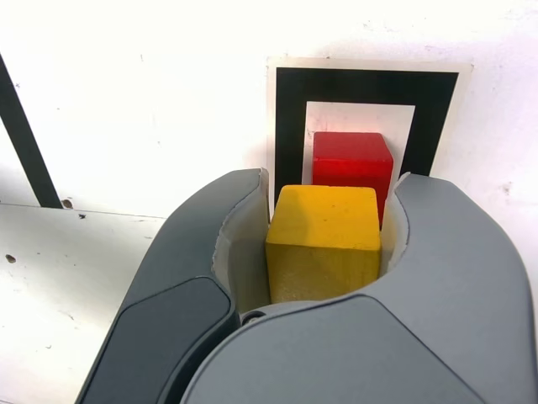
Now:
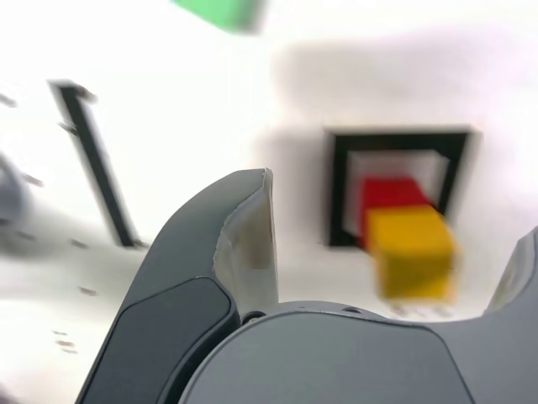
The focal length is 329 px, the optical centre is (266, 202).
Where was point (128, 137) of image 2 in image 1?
[30, 57]
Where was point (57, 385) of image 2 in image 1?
out of view
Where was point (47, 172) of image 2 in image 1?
out of view
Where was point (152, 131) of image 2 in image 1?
[58, 51]
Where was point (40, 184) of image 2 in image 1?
out of view
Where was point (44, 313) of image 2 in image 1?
out of view
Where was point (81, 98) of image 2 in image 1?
out of view
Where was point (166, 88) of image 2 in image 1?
out of view
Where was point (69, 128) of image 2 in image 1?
out of view
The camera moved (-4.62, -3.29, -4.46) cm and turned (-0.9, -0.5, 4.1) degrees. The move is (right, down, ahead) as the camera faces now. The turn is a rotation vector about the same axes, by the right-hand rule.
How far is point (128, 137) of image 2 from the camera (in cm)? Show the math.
In image 1: (30, 57)
Lens distortion: small
With the camera's turn undone = (30, 57) rotated by (0.9, 0.5, -4.1) degrees = (23, 69)
Parallax in x = 23 − 128 = -105 px
Pixels from centre = 23 − 266 = -243 px
Depth = (focal length × move right − pixels from centre × move ahead) ÷ parallax = (329 × (-4.62) − (-243) × (-4.46)) ÷ (-105) = (-1519.98 − 1083.78) ÷ (-105) = -2603.76 ÷ (-105) = 24.8 cm
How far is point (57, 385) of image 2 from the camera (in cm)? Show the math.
In image 1: out of view, so can't triangulate
Depth ≈ 47.4 cm
